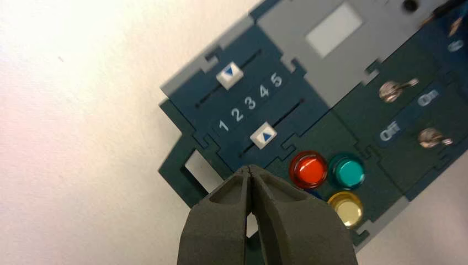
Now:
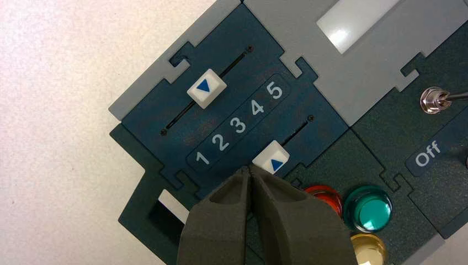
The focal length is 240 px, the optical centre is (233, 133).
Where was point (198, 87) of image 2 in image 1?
[224, 73]
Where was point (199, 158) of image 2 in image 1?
[221, 125]
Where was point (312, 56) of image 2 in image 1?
[302, 58]
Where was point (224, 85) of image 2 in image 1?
[242, 74]
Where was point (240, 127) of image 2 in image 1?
[252, 105]
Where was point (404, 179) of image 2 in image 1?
[373, 149]
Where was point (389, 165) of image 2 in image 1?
[361, 139]
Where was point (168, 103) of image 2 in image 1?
[202, 85]
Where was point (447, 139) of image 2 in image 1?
[403, 121]
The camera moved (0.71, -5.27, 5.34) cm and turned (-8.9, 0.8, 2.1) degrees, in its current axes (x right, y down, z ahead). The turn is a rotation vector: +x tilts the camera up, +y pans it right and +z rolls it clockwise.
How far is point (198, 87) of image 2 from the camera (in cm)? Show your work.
Match in image 1: (224, 73)
Lens distortion: small
Corrected for the turn = (224, 73) rotated by (8.9, -0.8, -2.1) degrees = (217, 32)
Parallax in y = 32 - 87 = -55 px
Pixels from centre = 32 - 133 = -101 px
Depth = (focal length * move down - pixels from centre * move ahead) / parallax = (240 * (-5.27) - (-101) * 5.34) / (-55) = (-1264.8 - (-539.34)) / (-55) = -725.46 / (-55) = 13.2 cm
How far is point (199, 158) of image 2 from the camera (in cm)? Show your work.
Match in image 1: (221, 125)
Lens distortion: small
Corrected for the turn = (221, 125) rotated by (8.9, -0.8, -2.1) degrees = (216, 88)
Parallax in y = 88 - 158 = -70 px
Pixels from centre = 88 - 133 = -45 px
Depth = (focal length * move down - pixels from centre * move ahead) / parallax = (240 * (-5.27) - (-45) * 5.34) / (-70) = (-1264.8 - (-240.3)) / (-70) = -1024.5 / (-70) = 14.6 cm
